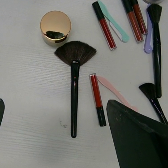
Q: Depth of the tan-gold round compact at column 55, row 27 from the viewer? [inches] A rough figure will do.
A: 12
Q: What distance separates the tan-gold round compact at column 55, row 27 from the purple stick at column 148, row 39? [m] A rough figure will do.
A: 0.19
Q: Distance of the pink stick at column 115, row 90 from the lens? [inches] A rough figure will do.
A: 14
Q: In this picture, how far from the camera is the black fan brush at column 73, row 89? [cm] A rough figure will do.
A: 34
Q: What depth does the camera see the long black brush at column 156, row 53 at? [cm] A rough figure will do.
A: 34
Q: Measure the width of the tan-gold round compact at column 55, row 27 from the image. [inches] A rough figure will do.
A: 2
